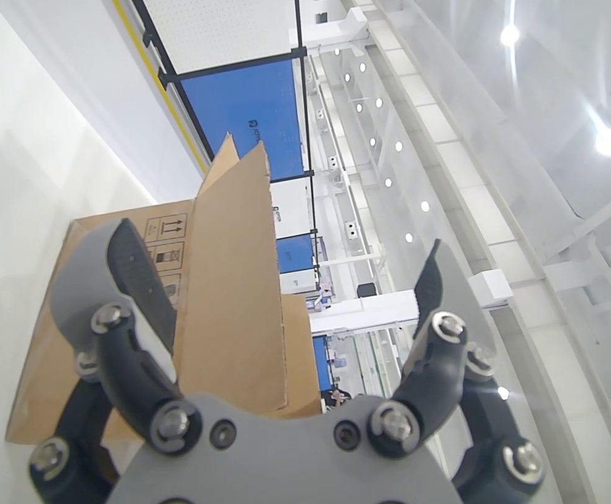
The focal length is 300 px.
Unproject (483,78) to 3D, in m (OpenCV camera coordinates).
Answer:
(2.889, -2.808, 4.600)

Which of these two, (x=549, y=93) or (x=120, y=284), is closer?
(x=120, y=284)

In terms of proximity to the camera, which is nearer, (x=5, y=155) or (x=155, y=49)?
(x=5, y=155)

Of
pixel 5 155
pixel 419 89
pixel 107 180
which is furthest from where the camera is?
pixel 419 89

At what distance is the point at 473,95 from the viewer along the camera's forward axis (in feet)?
15.762

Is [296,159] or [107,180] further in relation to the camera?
[296,159]

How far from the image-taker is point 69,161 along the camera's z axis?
13.52 inches

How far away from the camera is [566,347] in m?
4.186

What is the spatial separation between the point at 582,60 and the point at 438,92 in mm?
2555

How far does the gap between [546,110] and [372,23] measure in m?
4.571

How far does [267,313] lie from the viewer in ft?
0.703

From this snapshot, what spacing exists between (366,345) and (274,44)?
6.243m

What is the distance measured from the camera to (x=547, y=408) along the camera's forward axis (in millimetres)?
4340

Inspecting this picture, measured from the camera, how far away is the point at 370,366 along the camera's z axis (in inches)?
263.74

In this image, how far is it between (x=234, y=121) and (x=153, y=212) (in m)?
2.549

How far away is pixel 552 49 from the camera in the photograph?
3447 millimetres

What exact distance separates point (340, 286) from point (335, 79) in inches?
222.19

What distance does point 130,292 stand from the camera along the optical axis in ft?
0.287

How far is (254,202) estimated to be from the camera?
0.263 metres

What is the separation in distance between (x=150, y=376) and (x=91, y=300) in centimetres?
3.0

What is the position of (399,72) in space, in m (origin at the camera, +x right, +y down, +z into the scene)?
(1.961, -3.714, 5.874)

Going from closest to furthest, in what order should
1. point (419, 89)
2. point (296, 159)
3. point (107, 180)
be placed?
1. point (107, 180)
2. point (296, 159)
3. point (419, 89)

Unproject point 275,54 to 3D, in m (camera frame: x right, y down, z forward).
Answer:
(-0.227, -1.511, 2.104)
